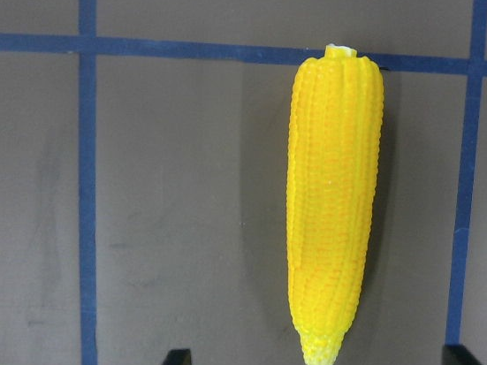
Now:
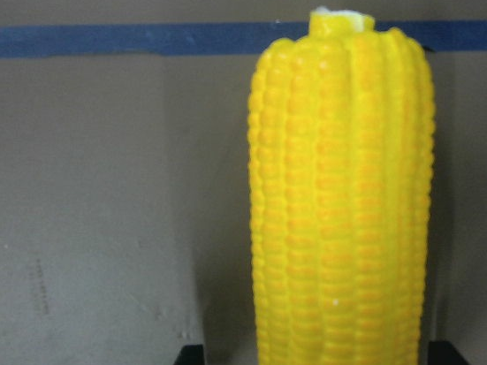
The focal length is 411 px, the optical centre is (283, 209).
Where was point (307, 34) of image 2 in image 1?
[323, 56]
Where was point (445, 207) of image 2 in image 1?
[394, 158]
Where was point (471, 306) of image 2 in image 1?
[407, 218]
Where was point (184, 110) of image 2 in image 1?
[252, 92]
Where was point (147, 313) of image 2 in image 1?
[220, 207]
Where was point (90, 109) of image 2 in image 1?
[202, 88]
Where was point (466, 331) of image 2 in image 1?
[404, 234]
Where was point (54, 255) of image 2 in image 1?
[171, 168]
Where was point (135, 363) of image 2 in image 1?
[210, 237]
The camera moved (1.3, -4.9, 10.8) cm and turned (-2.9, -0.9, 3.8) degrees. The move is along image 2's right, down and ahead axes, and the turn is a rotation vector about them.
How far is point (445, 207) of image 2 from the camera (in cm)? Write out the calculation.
In image 1: (394, 158)
Lens distortion: small
With the camera's turn undone = (394, 158) rotated by (2.9, 0.9, -3.8) degrees = (398, 129)
Parallax in y = 129 - 207 = -78 px
Pixels from centre = 129 - 209 = -80 px
Depth = (focal length * move down - pixels from centre * move ahead) / parallax = (411 * (-4.9) - (-80) * 10.8) / (-78) = (-2013.9 - (-864)) / (-78) = -1149.9 / (-78) = 14.7 cm
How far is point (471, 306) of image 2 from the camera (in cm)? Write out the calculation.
In image 1: (407, 218)
Lens distortion: small
With the camera's turn undone = (407, 218) rotated by (2.9, 0.9, -3.8) degrees = (414, 189)
Parallax in y = 189 - 306 = -117 px
Pixels from centre = 189 - 209 = -20 px
Depth = (focal length * move down - pixels from centre * move ahead) / parallax = (411 * (-4.9) - (-20) * 10.8) / (-117) = (-2013.9 - (-216)) / (-117) = -1797.9 / (-117) = 15.4 cm
